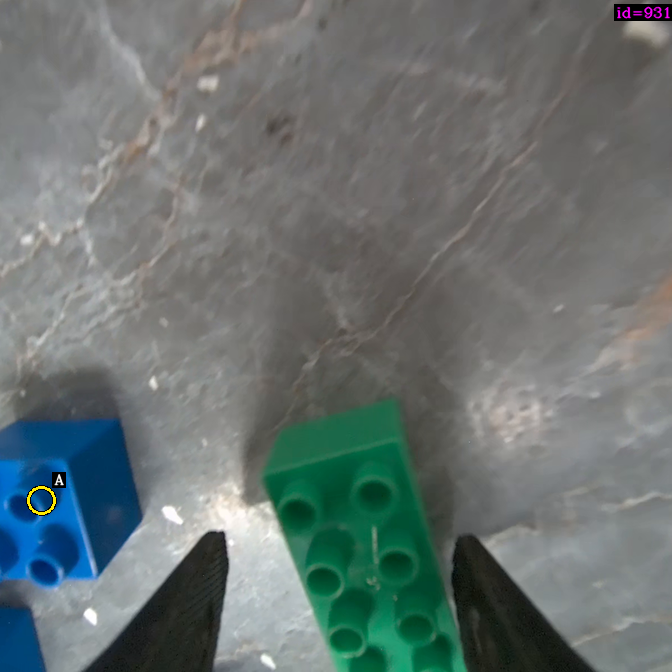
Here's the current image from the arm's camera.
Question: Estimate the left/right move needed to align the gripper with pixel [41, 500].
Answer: left: 0.067m

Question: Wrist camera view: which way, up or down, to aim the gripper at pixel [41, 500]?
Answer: up

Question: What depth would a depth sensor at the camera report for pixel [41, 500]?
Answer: 0.083m

